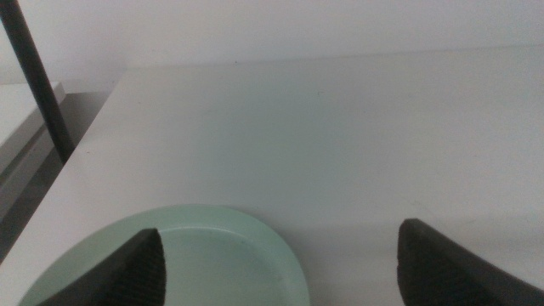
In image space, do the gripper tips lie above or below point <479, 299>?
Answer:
Above.
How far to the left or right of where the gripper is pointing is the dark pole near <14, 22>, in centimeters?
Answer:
Left by 24.3 cm.
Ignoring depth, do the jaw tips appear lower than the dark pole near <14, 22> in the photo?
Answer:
Yes.
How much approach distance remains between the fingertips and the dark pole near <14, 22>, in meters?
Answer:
About 0.278 m.
